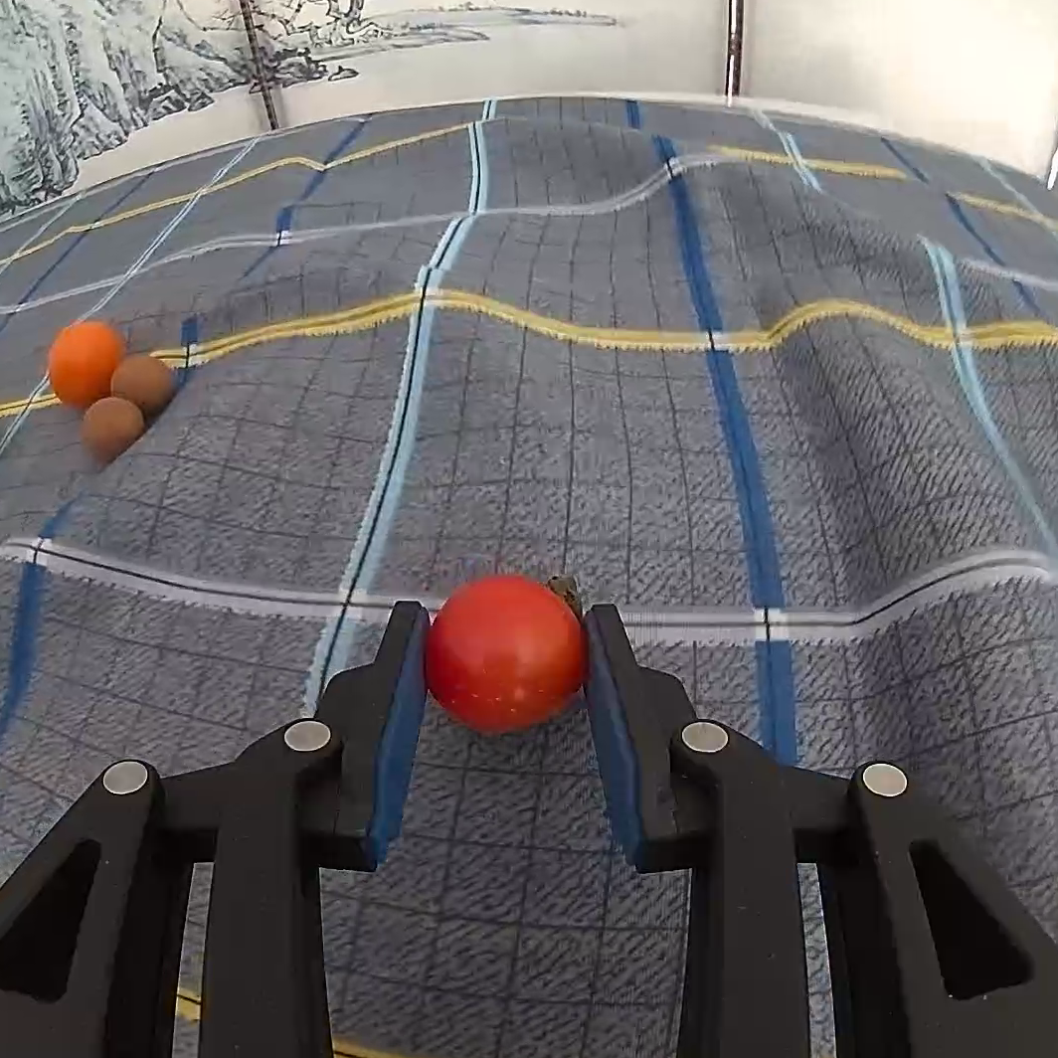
**The orange seen at column 82, row 358 stays where it is. Does the red tomato-like fruit seen at column 507, row 654 need to be moved left or right to reach it?**
left

**I need to know whether the red tomato-like fruit seen at column 507, row 654 is too wide for fingers that open to 2 inches. Is it?**
no

**Which is true of the red tomato-like fruit seen at column 507, row 654 compared with the orange seen at column 82, row 358: it is farther from the camera, or it is closer to the camera?**
closer

**Image-space vertical direction needed to move the orange seen at column 82, row 358 onto the red tomato-like fruit seen at column 507, row 654: up or down?**
down

